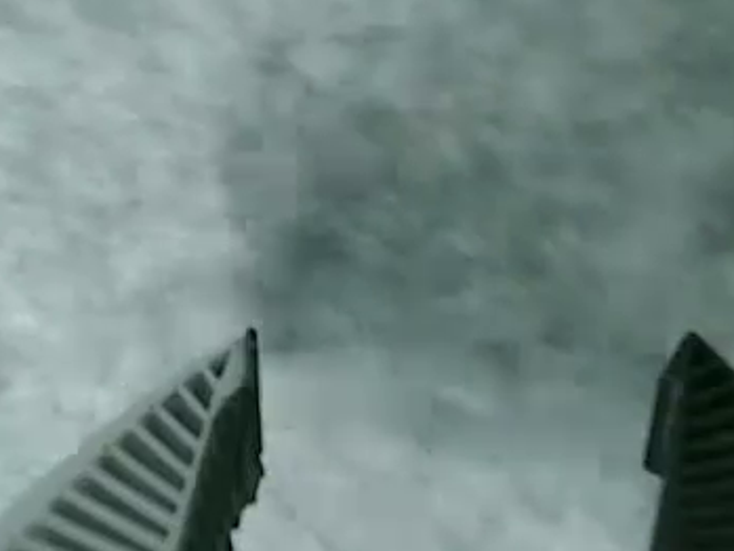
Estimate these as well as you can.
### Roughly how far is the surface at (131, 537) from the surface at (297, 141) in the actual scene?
51 mm

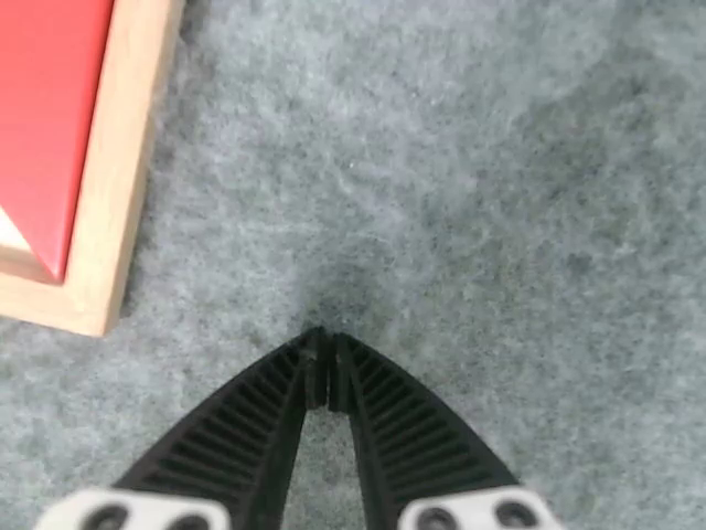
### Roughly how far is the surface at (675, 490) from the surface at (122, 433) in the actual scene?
143 mm

